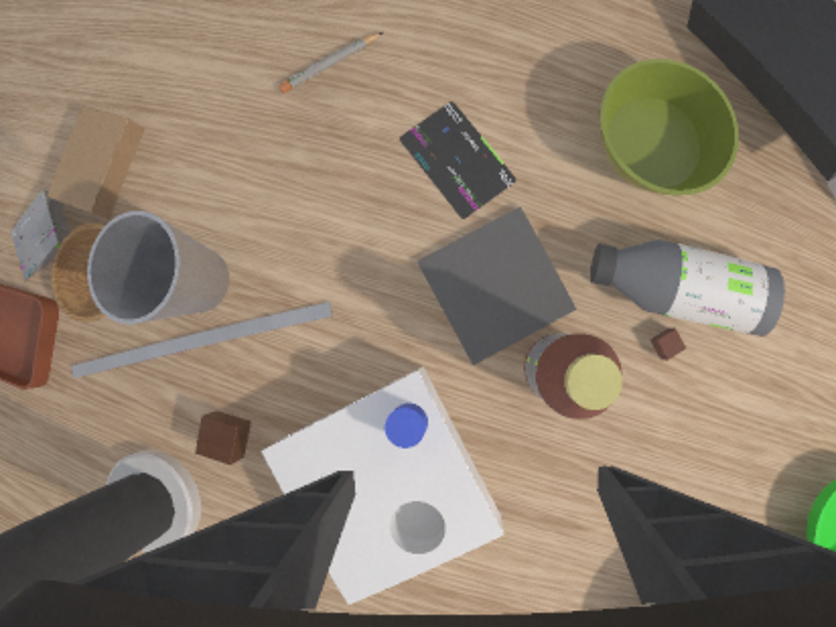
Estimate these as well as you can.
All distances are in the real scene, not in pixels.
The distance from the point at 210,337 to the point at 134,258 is 93mm.
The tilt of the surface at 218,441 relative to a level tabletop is 0°.
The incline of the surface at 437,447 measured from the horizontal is 0°.
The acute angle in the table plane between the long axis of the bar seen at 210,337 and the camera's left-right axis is 11°.
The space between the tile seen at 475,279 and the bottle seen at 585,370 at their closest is 7mm.
